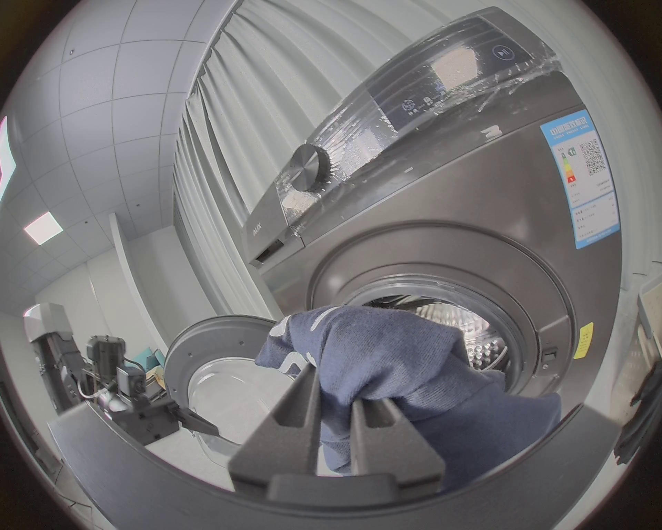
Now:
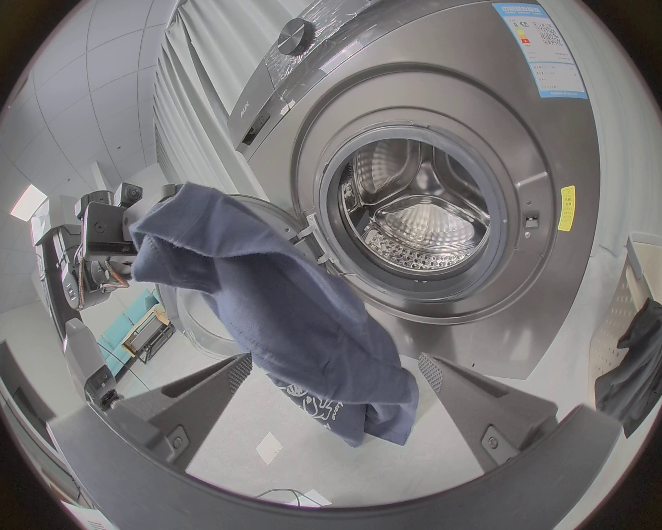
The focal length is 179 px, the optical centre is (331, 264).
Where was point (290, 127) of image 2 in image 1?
[305, 263]
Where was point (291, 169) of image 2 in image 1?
[307, 298]
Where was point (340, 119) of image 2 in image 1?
[358, 266]
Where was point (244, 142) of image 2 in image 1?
[258, 259]
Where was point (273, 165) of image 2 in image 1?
[288, 289]
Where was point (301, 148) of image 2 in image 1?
[317, 282]
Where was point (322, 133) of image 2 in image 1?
[339, 274]
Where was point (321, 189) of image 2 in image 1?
hidden
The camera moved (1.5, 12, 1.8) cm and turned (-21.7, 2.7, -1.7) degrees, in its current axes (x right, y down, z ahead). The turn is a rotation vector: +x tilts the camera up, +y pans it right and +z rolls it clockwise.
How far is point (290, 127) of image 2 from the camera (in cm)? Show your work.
Same point in image 1: (305, 263)
Lens distortion: too large to triangulate
Depth ≈ 25.5 cm
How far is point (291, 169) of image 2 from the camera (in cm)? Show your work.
Same point in image 1: (307, 298)
Lens distortion: too large to triangulate
Depth ≈ 32.5 cm
